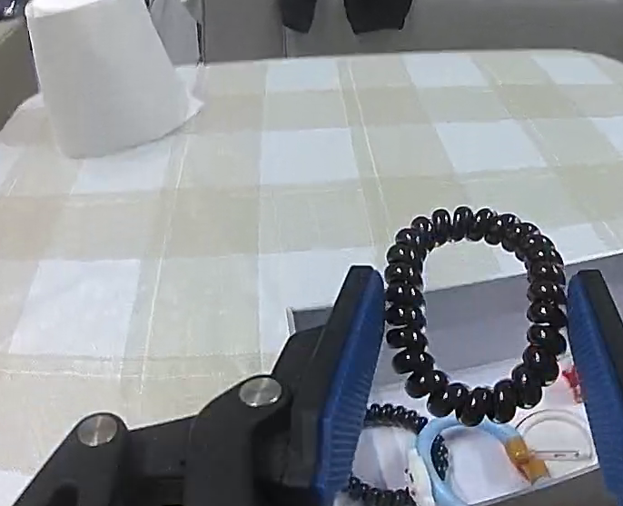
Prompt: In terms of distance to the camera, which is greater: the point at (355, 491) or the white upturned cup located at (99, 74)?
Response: the white upturned cup located at (99, 74)

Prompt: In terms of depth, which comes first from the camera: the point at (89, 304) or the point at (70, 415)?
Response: the point at (70, 415)

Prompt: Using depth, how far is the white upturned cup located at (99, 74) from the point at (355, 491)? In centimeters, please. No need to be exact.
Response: 34cm

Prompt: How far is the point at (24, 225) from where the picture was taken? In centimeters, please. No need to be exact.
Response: 37cm

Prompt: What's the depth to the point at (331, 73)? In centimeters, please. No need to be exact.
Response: 54cm

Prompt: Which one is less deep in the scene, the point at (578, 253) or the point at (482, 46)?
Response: the point at (578, 253)

